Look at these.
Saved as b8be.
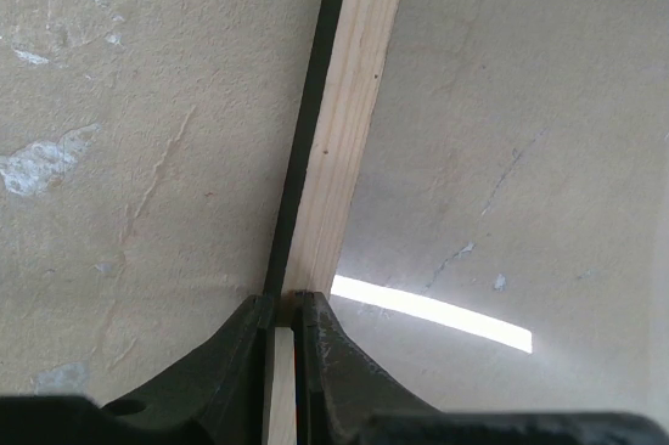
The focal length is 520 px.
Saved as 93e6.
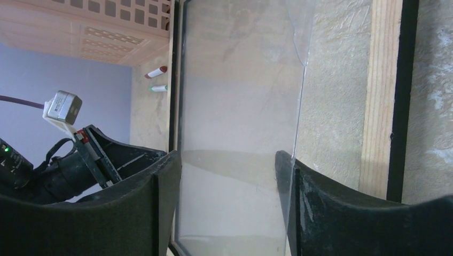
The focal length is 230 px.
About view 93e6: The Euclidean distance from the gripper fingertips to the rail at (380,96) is 9.2 centimeters.
